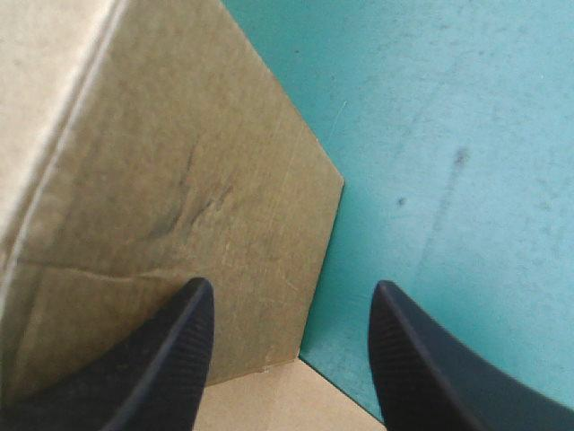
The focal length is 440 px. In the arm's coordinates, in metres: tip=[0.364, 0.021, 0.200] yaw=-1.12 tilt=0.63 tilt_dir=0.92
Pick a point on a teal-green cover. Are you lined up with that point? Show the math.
Teal-green cover: at (466, 135)
Where the gripper would land if lowered straight down: (359, 298)
Offset right in the image ≈ 0.058 m
Offset up in the image ≈ 0.086 m
Image right, in the arm's axes = (cos(yaw), sin(yaw)) = (cos(-1.12), sin(-1.12)) = (0.436, -0.900)
Image up, in the arm's axes = (-sin(yaw), cos(yaw)) = (0.900, 0.436)
Move = offset right × image right + offset up × image up = 0.058 × (0.436, -0.900) + 0.086 × (0.900, 0.436) = (0.103, -0.015) m
Target = tip + move = (0.364, 0.021) + (0.103, -0.015) = (0.467, 0.006) m
Length of the move = √(0.103² + (-0.015)²) = 0.104 m
Lined up (within 0.02 m)? 0.104 ≥ 0.02, so no
